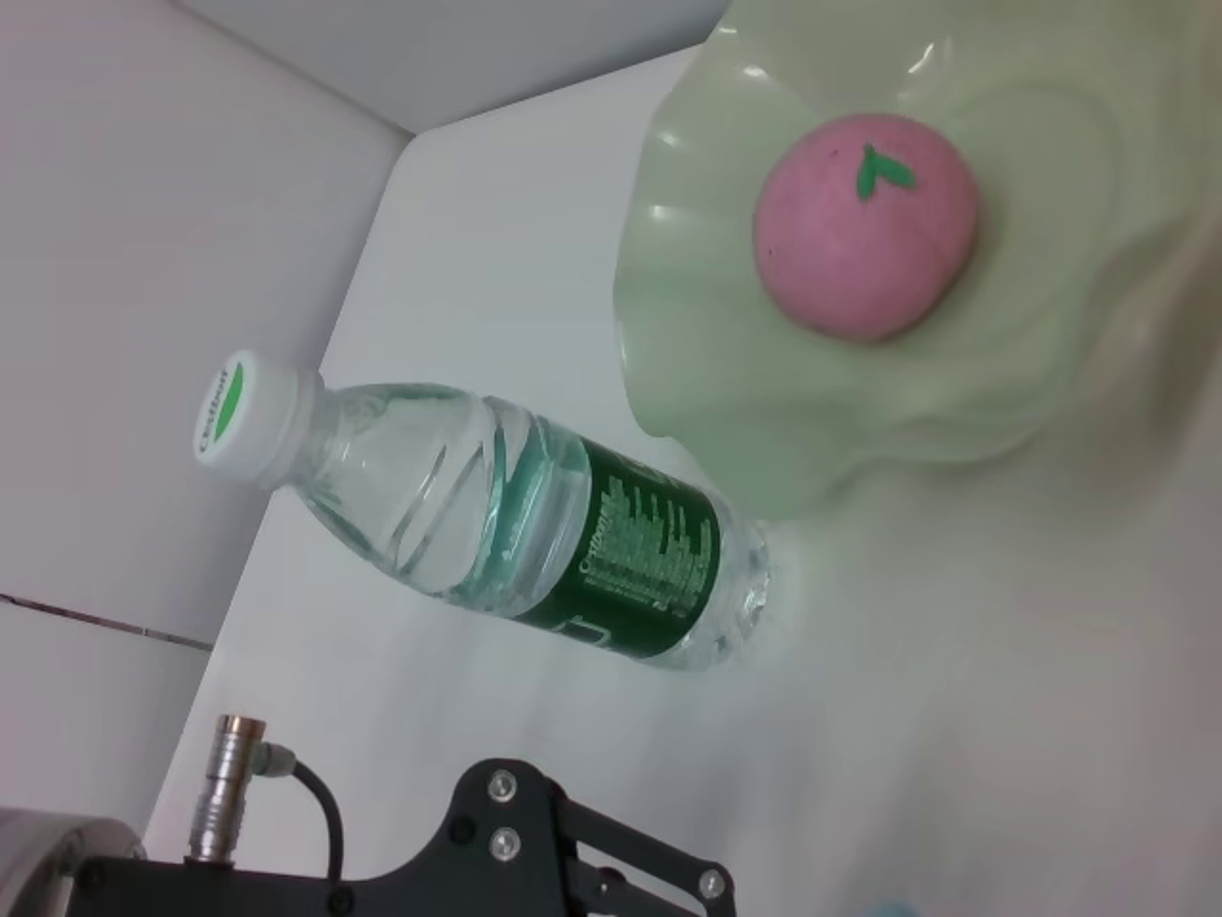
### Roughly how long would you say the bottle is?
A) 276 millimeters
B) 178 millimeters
B)

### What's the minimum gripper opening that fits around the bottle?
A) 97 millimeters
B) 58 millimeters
B)

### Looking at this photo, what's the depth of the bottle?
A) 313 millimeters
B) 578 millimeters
A)

